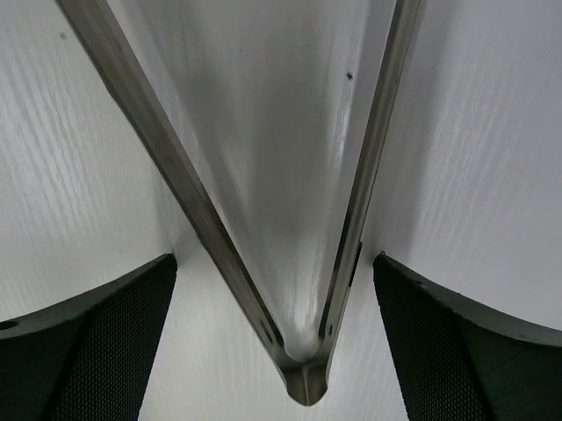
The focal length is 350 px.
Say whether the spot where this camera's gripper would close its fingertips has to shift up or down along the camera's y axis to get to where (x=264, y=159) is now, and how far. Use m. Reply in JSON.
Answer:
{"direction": "up", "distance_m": 0.040}

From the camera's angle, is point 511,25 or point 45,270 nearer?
point 511,25

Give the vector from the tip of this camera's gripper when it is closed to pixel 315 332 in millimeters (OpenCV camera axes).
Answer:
(21, 39, 22)

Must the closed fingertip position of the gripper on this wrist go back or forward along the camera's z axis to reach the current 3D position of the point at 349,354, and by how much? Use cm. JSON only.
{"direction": "forward", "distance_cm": 3.0}

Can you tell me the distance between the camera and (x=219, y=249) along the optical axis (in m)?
0.147

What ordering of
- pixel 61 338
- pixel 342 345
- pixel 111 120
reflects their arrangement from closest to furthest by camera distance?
pixel 61 338 → pixel 111 120 → pixel 342 345

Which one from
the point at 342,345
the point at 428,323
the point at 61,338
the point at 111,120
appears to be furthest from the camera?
the point at 342,345

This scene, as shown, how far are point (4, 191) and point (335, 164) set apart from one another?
129 mm

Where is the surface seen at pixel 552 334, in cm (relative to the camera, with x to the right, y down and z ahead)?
(5.6, 2.5, 7.1)

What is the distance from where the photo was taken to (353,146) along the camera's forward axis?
0.125m

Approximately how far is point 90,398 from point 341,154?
105 millimetres

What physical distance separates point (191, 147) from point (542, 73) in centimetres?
12.1

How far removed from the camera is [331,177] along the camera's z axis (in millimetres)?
131

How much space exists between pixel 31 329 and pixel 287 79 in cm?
9.7

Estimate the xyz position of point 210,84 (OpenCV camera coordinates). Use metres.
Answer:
(-0.024, -0.043, 0.114)

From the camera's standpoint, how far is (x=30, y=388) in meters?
0.064

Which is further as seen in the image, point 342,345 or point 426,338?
point 342,345

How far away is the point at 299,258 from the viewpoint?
14.9 cm

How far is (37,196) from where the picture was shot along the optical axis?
0.441 ft

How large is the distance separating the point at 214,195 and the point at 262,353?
0.306 ft

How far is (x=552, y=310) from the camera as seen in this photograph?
164 millimetres

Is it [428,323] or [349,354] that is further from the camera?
[349,354]

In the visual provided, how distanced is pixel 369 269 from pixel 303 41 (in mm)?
96

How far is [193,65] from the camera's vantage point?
0.365ft

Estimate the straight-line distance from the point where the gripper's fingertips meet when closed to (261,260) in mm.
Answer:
5

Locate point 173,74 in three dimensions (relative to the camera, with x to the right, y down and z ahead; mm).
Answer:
(-35, -46, 113)

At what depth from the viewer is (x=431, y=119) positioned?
120 mm
